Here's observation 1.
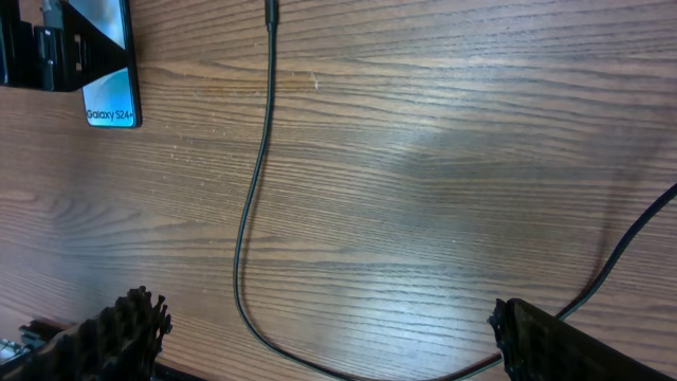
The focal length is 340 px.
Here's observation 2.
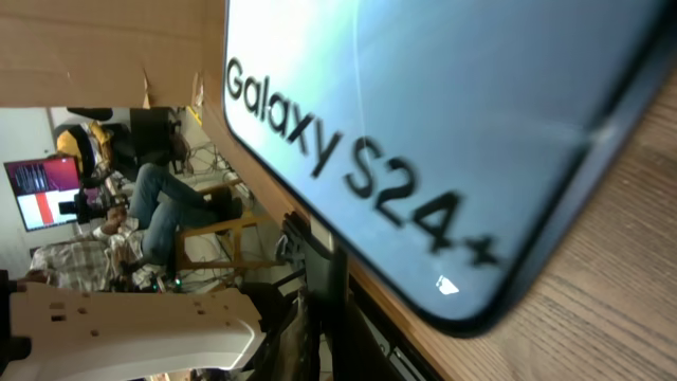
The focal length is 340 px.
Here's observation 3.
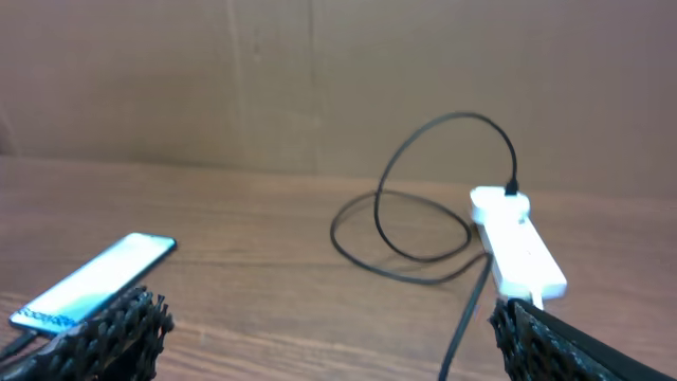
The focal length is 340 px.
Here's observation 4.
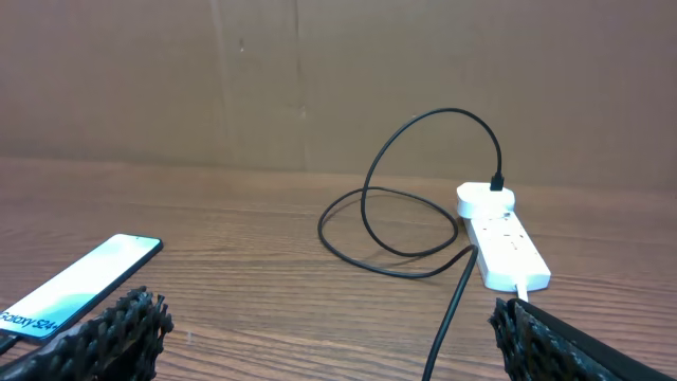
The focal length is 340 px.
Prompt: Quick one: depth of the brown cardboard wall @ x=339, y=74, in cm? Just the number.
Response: 56.9

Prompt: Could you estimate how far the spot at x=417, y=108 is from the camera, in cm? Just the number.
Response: 57.1

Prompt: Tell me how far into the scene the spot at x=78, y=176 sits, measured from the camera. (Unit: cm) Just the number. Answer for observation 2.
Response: 266.9

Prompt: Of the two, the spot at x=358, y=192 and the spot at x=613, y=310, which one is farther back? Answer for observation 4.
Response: spot at x=358, y=192

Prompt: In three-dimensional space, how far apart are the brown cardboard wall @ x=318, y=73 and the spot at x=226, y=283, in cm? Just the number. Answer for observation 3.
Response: 37.1

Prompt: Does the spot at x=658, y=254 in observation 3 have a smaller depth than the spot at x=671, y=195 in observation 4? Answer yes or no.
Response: yes

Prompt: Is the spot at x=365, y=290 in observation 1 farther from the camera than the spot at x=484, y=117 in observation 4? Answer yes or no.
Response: no

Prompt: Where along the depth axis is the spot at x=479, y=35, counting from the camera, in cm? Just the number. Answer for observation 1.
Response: 24.1

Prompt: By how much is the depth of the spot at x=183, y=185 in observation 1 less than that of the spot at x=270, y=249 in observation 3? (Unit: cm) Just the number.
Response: 7.5

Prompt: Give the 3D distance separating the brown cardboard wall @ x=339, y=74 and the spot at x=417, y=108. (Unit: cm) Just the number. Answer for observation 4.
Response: 14.2

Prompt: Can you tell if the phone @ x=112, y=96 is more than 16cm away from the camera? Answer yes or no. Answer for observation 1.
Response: yes

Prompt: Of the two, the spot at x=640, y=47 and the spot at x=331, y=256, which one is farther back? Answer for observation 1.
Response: spot at x=331, y=256

